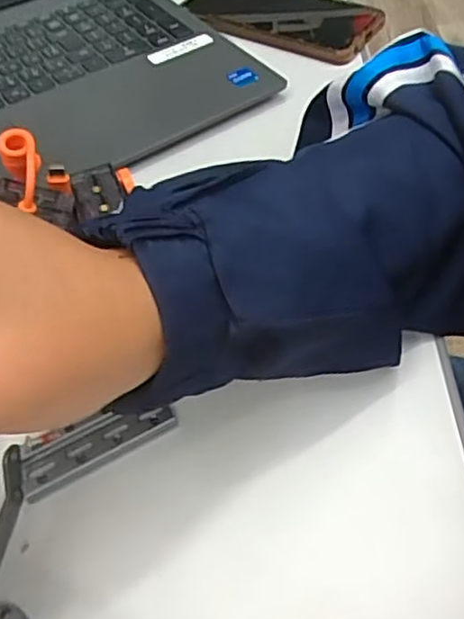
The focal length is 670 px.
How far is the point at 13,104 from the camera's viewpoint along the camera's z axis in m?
0.455

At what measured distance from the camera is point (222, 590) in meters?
0.263

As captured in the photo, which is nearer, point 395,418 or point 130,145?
point 395,418

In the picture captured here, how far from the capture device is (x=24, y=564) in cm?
27.9

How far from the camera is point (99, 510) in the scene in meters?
0.282

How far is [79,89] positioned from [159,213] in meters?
0.279

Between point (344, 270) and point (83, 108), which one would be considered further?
point (83, 108)

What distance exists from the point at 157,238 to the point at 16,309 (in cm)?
5.2

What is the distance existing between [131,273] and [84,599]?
13.1cm

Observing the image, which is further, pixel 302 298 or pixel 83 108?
pixel 83 108

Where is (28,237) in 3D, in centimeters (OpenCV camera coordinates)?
(-5.4, -2.0, 18.4)

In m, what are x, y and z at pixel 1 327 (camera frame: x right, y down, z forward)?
(-0.056, 0.004, 0.176)

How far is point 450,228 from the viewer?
0.926 feet

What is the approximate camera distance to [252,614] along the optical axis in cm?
25.8

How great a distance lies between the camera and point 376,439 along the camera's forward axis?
0.960ft

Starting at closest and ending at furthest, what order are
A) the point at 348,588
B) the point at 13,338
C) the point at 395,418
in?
1. the point at 13,338
2. the point at 348,588
3. the point at 395,418

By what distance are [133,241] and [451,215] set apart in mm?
145

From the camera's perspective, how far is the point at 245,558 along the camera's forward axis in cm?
26.9

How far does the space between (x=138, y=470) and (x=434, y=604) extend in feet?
0.403

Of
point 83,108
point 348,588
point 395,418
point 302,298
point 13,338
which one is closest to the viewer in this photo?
point 13,338

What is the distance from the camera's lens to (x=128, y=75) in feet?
1.544

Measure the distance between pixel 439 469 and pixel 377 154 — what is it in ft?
0.448

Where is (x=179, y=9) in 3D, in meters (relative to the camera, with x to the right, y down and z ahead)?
(-0.043, -0.244, 0.525)
